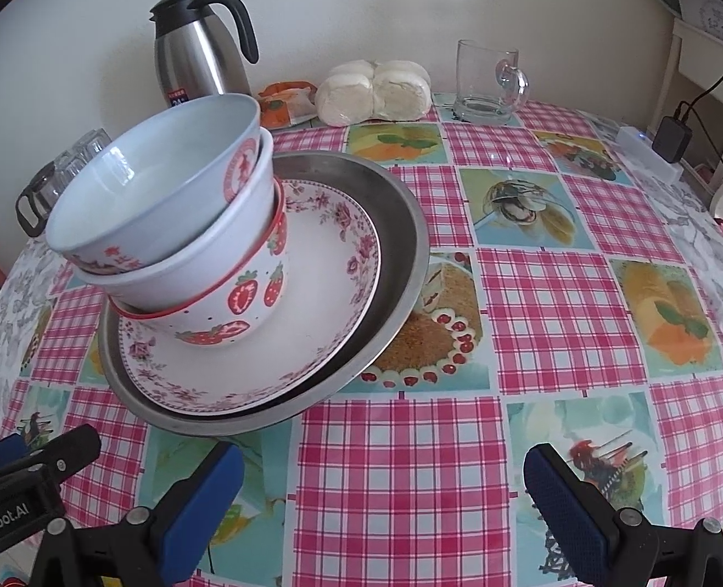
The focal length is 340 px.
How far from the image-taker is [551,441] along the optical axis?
0.538 ft

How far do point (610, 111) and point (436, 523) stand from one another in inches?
29.07

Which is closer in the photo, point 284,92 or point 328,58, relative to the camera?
point 284,92

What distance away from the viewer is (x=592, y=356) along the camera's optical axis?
0.632ft

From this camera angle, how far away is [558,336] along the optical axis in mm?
206

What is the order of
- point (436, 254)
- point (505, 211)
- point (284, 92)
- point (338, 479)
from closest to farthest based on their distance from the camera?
1. point (338, 479)
2. point (436, 254)
3. point (505, 211)
4. point (284, 92)

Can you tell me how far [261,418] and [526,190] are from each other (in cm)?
31.4

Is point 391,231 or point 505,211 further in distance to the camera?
point 505,211

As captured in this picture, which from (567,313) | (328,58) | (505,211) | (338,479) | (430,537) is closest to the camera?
(430,537)

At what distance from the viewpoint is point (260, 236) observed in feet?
0.49

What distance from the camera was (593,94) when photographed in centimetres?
44.8

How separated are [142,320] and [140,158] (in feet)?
0.32

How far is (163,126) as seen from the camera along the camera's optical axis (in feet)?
0.50

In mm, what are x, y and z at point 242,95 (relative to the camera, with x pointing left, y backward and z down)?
(59, -141, -101)

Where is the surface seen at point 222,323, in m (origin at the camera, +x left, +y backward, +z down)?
(0.070, -0.159, 0.013)

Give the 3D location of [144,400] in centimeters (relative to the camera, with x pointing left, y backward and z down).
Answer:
(12.0, -15.0, 5.3)

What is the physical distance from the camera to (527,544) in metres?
0.13

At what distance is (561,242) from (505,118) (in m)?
0.24

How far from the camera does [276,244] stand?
6.38 inches

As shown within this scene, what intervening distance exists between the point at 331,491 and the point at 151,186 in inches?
7.76

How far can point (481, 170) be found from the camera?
32.7 centimetres

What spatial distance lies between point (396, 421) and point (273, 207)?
13.7 cm

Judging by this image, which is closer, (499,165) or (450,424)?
(450,424)
